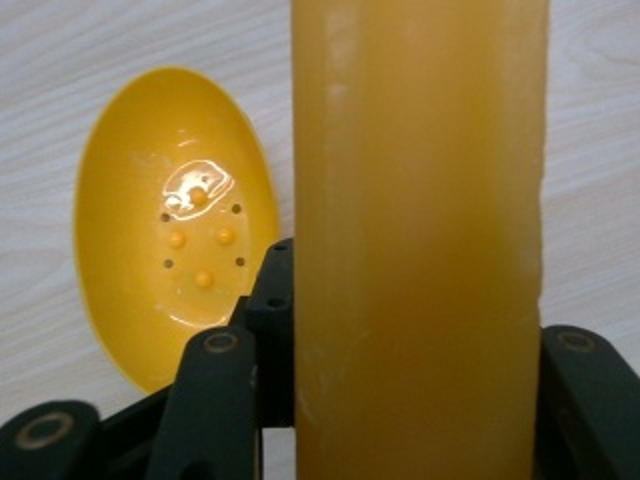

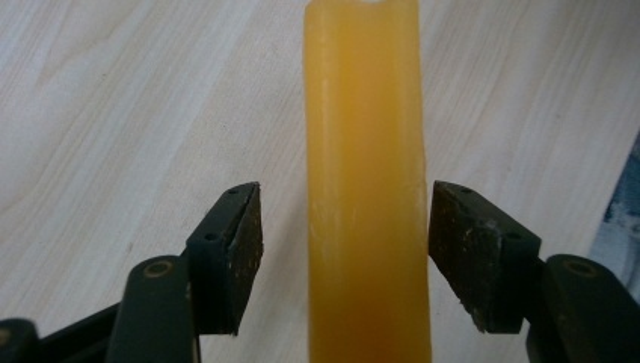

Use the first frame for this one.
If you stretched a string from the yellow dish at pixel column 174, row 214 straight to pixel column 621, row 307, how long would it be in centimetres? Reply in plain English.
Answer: The straight-line distance between the yellow dish at pixel column 174, row 214 and pixel column 621, row 307 is 22.6 cm.
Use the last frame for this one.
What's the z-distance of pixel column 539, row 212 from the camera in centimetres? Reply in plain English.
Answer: From where the picture was taken, pixel column 539, row 212 is about 15.5 cm away.
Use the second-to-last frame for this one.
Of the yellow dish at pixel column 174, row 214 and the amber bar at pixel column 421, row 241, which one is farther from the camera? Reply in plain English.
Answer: Of the amber bar at pixel column 421, row 241 and the yellow dish at pixel column 174, row 214, the camera is farther from the yellow dish.
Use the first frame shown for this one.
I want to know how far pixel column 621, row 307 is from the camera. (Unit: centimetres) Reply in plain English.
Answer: Pixel column 621, row 307 lies at roughly 21.8 cm from the camera.
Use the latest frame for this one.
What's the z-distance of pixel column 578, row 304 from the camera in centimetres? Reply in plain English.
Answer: The photo places pixel column 578, row 304 at a depth of 5.5 cm.
